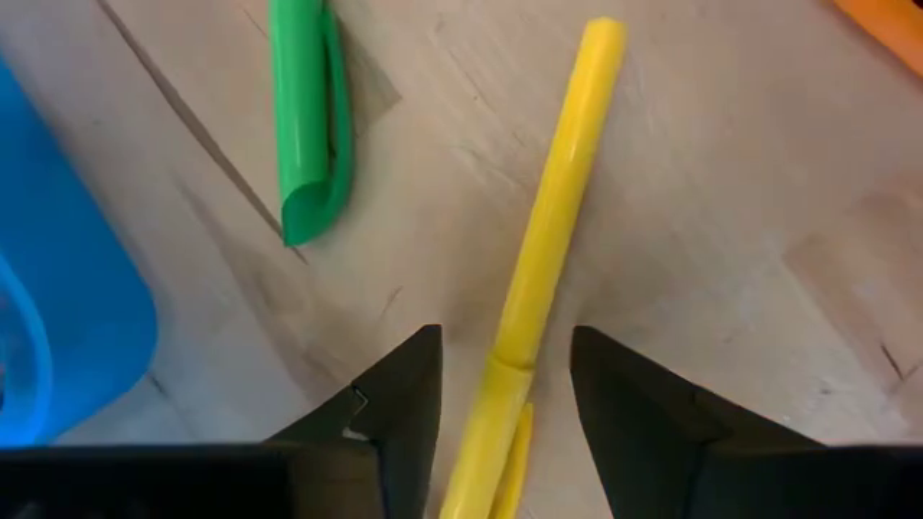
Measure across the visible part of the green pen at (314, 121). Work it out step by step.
Real size ≈ 1.7 cm
Endpoints: (275, 124), (352, 119)
Apparent size = sqrt((352 - 275)^2 + (124 - 119)^2) = 77 px
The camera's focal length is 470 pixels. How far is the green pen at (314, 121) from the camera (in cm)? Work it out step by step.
Distance from the camera = focal length * real size / apparent size = 470 * 1.7 / 77 = 10.4 cm
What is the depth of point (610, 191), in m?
0.106
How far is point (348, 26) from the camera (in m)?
0.112
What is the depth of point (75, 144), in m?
0.127
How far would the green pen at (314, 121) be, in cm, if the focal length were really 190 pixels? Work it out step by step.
Distance from the camera = focal length * real size / apparent size = 190 * 1.7 / 77 = 4.2 cm
